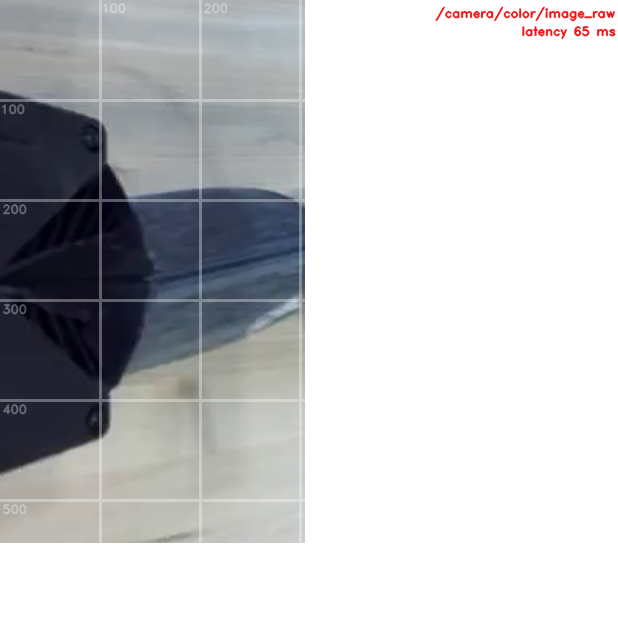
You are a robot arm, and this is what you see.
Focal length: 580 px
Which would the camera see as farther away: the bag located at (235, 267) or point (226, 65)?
Point (226, 65) is the farther one.
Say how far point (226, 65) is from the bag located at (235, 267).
Roughly 16.3 cm.
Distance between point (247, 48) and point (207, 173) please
Approximately 8.1 cm.
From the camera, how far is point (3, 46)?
I'd estimate 30.4 cm.
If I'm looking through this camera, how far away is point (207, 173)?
Close to 34.0 cm.
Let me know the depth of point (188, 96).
Approximately 33.6 cm.
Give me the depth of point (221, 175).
34.3 cm.
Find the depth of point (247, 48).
Its depth is about 34.8 cm.
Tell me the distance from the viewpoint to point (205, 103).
34.0 cm.
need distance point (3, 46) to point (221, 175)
Best guess: 13.7 cm.
